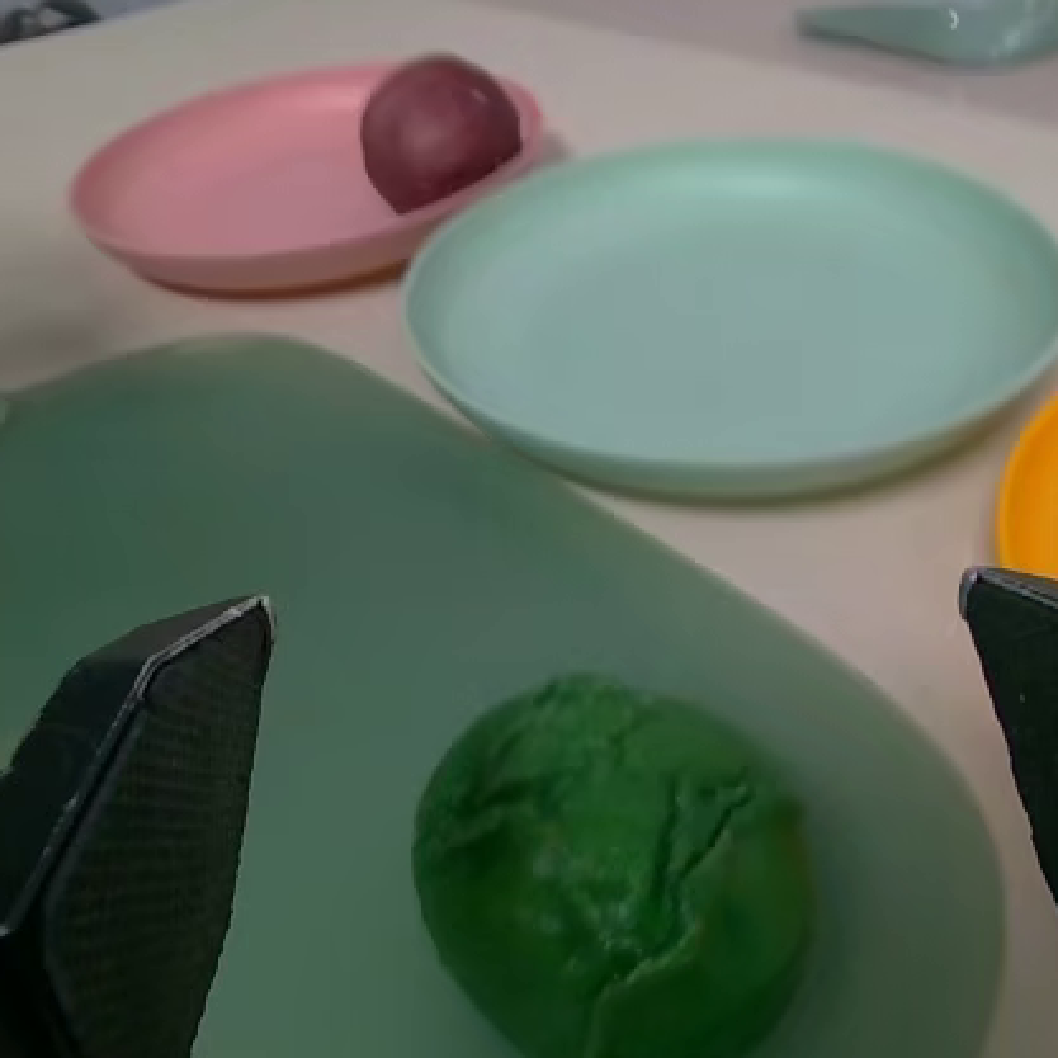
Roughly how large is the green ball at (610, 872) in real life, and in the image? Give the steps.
Real size ≈ 5.6 cm
Edges: (468, 729), (767, 1029)
Apparent size = sqrt((767 - 468)^2 + (1029 - 729)^2) = 424 px
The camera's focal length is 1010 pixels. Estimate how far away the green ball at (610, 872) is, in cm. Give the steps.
Distance from the camera = focal length * real size / apparent size = 1010 * 5.6 / 424 = 13.3 cm
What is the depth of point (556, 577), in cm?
23.4
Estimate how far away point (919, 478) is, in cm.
24.7
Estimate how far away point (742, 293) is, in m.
0.319
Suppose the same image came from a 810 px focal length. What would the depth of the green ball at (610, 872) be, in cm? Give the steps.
Distance from the camera = focal length * real size / apparent size = 810 * 5.6 / 424 = 10.7 cm
